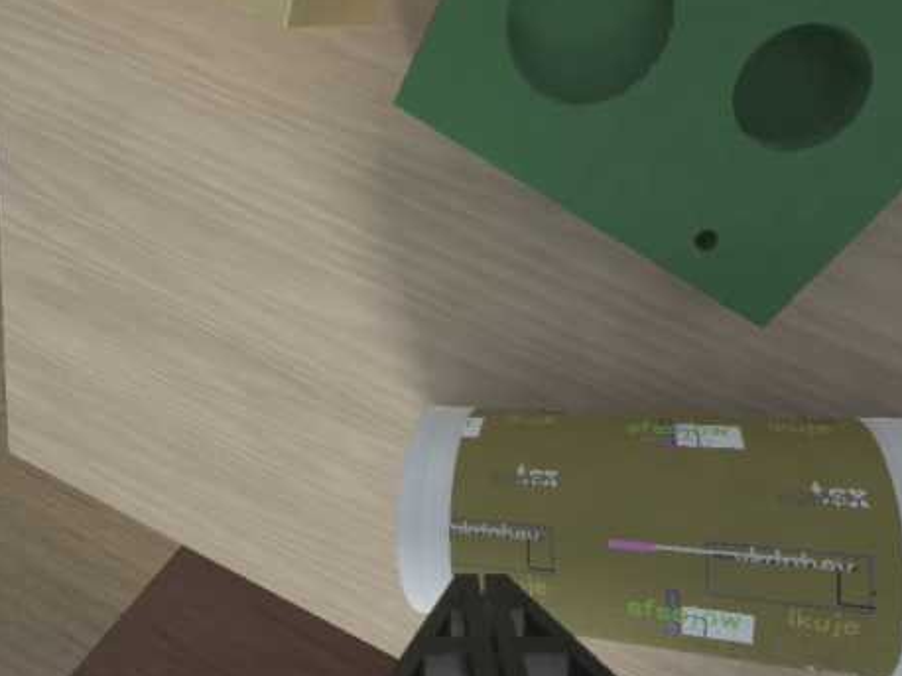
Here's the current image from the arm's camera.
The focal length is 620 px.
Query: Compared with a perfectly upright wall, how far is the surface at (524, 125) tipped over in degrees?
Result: 90°.
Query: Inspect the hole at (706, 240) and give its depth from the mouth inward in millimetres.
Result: 6 millimeters.
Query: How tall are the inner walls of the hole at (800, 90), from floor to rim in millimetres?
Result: 14 millimeters.
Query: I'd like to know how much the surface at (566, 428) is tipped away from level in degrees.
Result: 90°.
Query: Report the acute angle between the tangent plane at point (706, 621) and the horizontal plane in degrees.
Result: 1°.
